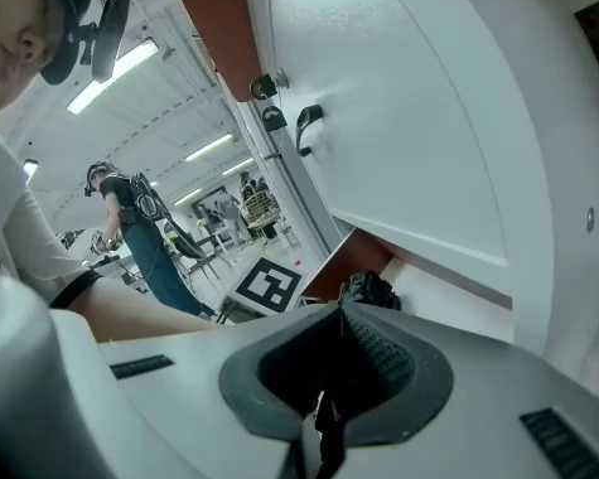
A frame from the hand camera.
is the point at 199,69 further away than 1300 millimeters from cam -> yes
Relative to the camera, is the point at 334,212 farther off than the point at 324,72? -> yes
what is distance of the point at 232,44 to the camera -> 166 millimeters
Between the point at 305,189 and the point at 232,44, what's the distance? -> 512 millimeters
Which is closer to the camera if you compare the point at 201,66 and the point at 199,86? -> the point at 201,66
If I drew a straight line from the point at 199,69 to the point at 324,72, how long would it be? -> 3468 millimeters
